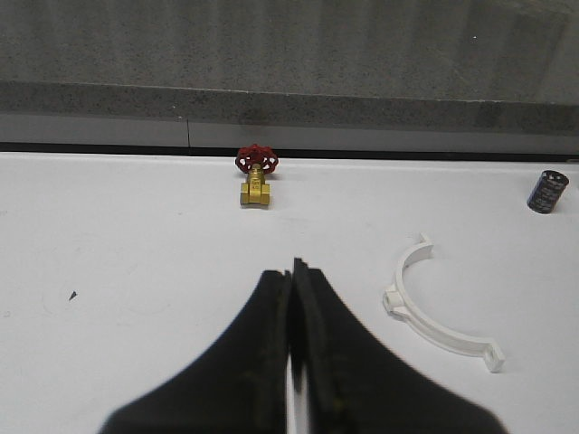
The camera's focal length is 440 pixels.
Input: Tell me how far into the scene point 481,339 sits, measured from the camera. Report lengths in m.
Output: ~0.376 metres
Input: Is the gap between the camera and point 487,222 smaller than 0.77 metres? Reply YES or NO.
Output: YES
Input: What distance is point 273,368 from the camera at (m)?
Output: ~0.073 metres
